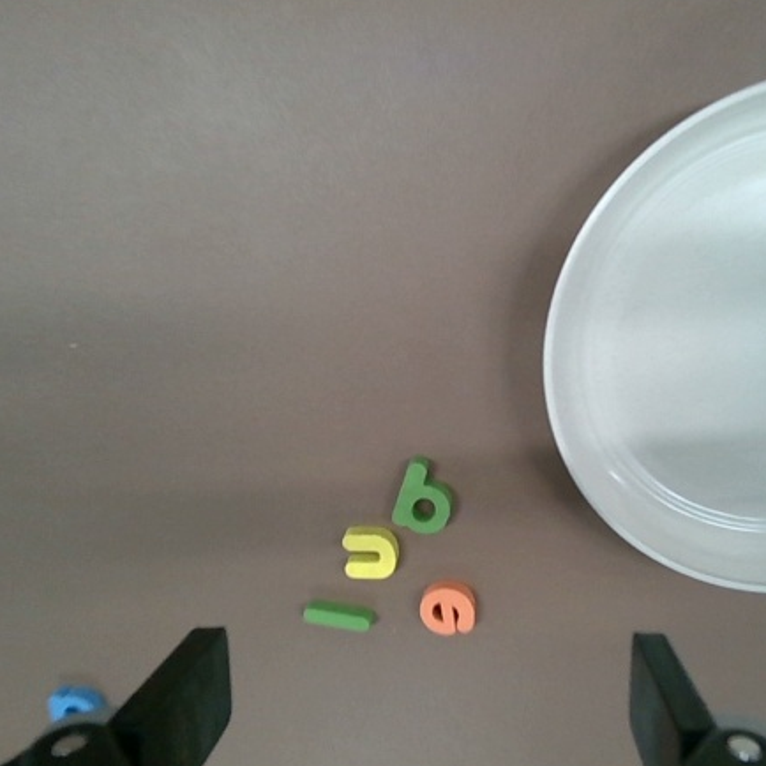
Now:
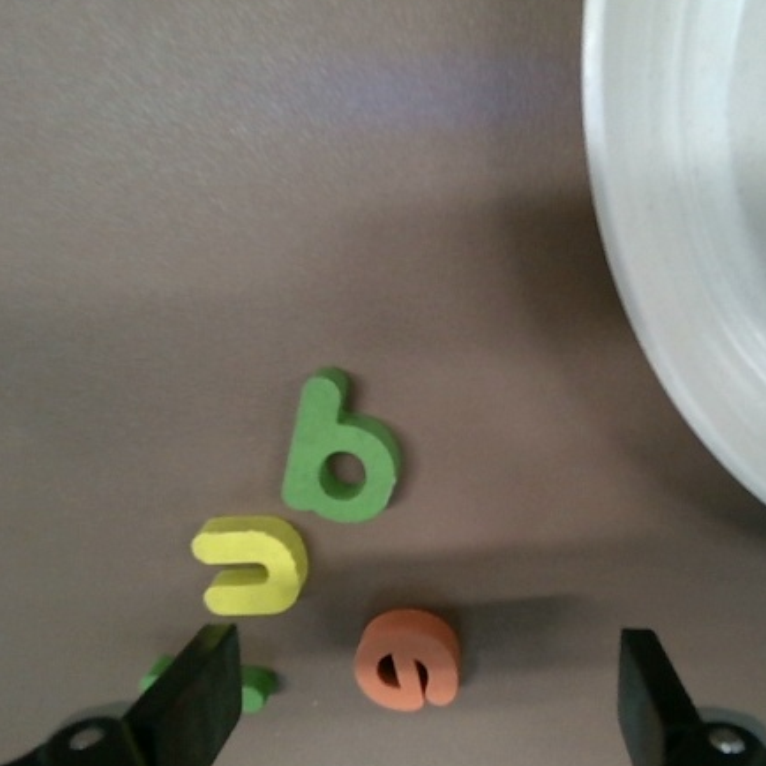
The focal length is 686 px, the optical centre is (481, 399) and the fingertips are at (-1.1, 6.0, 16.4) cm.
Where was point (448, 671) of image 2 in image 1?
[469, 613]
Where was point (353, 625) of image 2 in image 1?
[421, 586]
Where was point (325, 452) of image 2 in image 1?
[415, 498]
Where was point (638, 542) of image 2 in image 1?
[567, 548]
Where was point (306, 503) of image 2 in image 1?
[403, 522]
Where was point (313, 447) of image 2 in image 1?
[410, 496]
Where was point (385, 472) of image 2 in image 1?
[445, 509]
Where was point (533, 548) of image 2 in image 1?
[517, 550]
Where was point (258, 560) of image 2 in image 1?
[376, 550]
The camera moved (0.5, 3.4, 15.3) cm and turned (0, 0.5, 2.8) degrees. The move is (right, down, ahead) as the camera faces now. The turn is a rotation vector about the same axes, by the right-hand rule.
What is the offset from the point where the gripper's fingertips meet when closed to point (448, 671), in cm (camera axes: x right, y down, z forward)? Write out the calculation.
Same point in image 1: (469, 613)
Lens distortion: small
Without the rotation = (469, 613) rotated by (0, -0.5, -2.8) degrees = (473, 614)
Shift in y = 614 − 671 = -57 px
Pixels from centre = 614 − 399 = 215 px
Depth = (focal length × move down − pixels from centre × move ahead) / shift = (686 × 3.4 − 215 × 15.3) / (-57) = (2332.4 − 3289.5) / (-57) = -957.1 / (-57) = 16.8 cm
Right of the camera = (x − centre x) × depth / focal length = (448 − 481) × 16.8 / 686 = -0.8 cm
Down from the camera = (y − centre y) × depth / focal length = (671 − 399) × 16.8 / 686 = 6.7 cm
Offset = (right, down, depth) − fingertips = (-0.8, 6.7, 16.8) − (-1.1, 6.0, 16.4) = (0.3, 0.7, 0.4) cm
Between the fingers? yes
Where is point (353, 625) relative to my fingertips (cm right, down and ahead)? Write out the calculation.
Same point in image 1: (421, 586)
Lens distortion: small
Without the rotation = (421, 586) rotated by (0, -0.5, -2.8) degrees = (424, 589)
Shift in x = 424 − 353 = 71 px
Pixels from centre = 424 − 481 = -57 px
Depth = (focal length × move right − pixels from centre × move ahead) / shift = (686 × 0.5 − (-57) × 15.3) / 71 = (343 − (-872.1)) / 71 = 1215.1 / 71 = 17.1 cm
Right of the camera = (x − centre x) × depth / focal length = (353 − 481) × 17.1 / 686 = -3.2 cm
Down from the camera = (y − centre y) × depth / focal length = (625 − 399) × 17.1 / 686 = 5.6 cm
Offset = (right, down, depth) − fingertips = (-3.2, 5.6, 17.1) − (-1.1, 6.0, 16.4) = (-2.1, -0.4, 0.7) cm
Between the fingers? maybe
